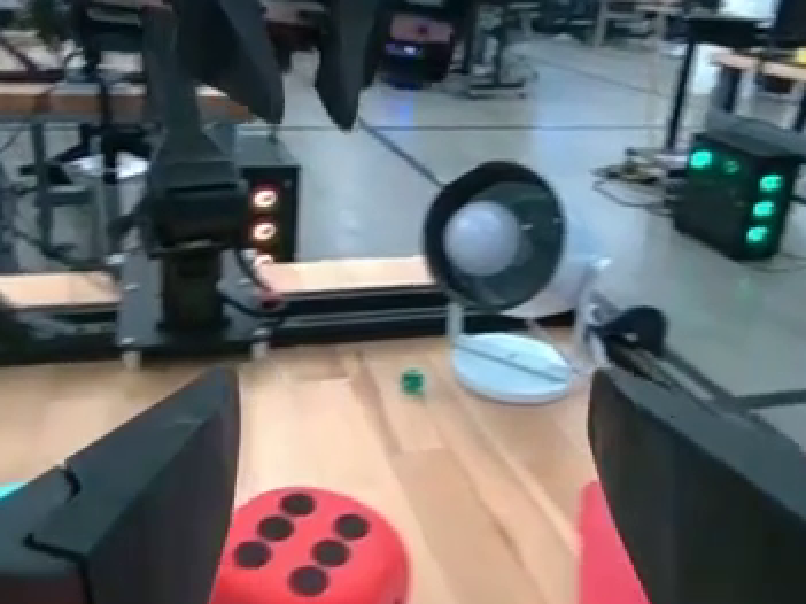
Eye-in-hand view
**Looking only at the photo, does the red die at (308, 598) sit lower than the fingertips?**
Yes.

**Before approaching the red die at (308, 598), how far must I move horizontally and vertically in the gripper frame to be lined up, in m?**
Shift 0.030 m to the left and 0.175 m down.

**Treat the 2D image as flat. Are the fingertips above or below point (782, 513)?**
The fingertips appear above point (782, 513) in the 2D image.

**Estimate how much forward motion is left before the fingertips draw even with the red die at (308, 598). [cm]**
About 14.2 cm.

